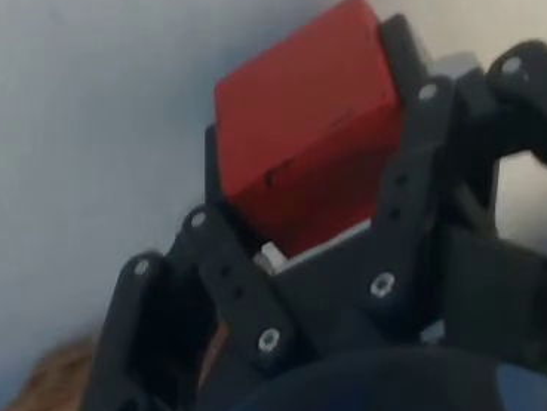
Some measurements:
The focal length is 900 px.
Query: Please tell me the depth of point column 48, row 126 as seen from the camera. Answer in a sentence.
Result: That's 12.8 in.
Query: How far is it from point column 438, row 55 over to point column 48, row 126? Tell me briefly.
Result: Roughly 5.5 in.
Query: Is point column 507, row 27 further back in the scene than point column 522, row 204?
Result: No.
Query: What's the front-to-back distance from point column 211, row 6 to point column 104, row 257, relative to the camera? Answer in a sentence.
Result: I'd say 3.1 in.
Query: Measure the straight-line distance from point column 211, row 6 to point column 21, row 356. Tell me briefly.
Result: Roughly 8.1 in in a straight line.
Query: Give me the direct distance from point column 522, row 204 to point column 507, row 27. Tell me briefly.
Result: Estimated: 3.3 in.
